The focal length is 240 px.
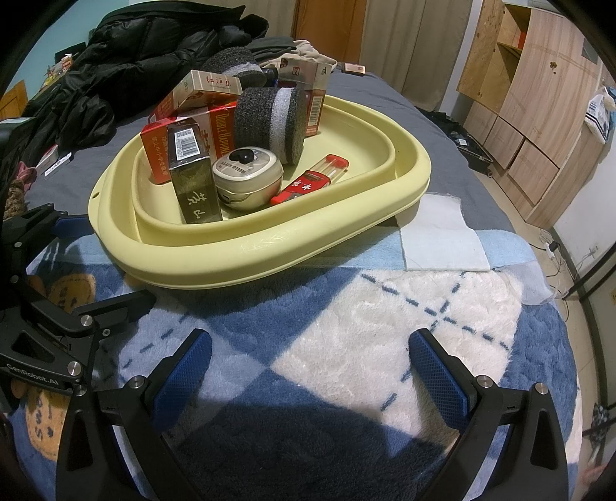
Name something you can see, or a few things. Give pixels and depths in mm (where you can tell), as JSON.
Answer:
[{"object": "red toothpick tube", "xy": [313, 179]}, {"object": "pale yellow basin", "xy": [270, 247], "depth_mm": 96}, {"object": "round silver tin", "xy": [246, 176], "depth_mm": 128}, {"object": "white cloth", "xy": [438, 235], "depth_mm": 153}, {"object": "dark brown carton", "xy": [191, 176]}]

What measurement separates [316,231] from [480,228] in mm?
153

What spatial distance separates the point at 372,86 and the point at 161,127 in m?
0.453

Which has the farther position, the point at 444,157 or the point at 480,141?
the point at 480,141

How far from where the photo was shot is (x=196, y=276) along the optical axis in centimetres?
9.1

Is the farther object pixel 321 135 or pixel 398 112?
pixel 398 112

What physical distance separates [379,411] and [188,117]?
0.220 metres

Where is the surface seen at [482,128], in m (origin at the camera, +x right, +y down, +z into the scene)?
(1.380, -1.077, 1.278)

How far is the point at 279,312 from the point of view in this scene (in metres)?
0.121

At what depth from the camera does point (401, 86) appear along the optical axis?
139.4 centimetres

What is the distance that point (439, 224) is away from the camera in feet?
0.526

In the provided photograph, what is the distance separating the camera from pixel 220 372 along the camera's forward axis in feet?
0.329

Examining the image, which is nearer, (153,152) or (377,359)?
(377,359)

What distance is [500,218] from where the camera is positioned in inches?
6.82

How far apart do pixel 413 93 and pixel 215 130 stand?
2052 mm

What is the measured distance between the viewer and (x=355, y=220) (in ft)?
0.363

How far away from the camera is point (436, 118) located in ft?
4.559

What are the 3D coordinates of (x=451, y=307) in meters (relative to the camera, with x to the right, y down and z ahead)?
(0.084, 0.026, 0.121)
